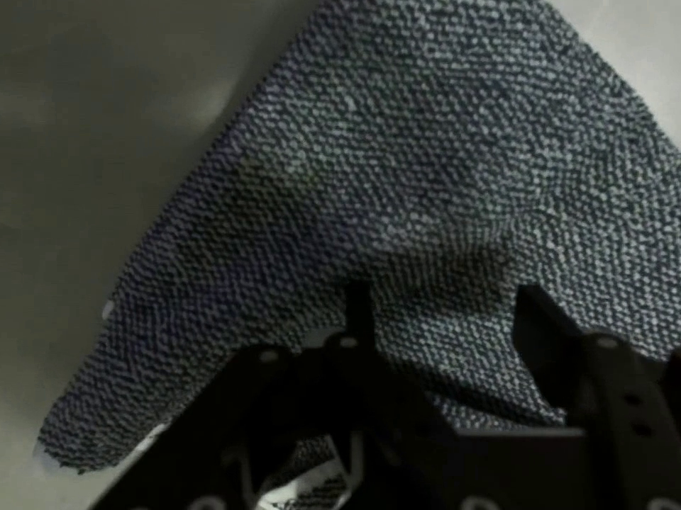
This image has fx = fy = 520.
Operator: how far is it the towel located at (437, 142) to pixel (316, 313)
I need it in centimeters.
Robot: 7.0 cm
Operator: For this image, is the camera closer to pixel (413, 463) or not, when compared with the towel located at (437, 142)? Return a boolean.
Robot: true
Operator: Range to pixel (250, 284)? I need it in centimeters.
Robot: 17.3 cm
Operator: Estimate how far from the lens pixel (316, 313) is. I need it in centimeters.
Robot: 17.8 cm
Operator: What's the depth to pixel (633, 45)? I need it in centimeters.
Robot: 18.4 cm
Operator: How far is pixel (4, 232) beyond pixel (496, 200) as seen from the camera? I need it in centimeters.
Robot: 3.7 cm
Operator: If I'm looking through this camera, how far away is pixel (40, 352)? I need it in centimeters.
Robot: 22.7 cm
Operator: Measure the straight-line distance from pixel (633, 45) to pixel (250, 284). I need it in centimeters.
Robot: 15.9 cm
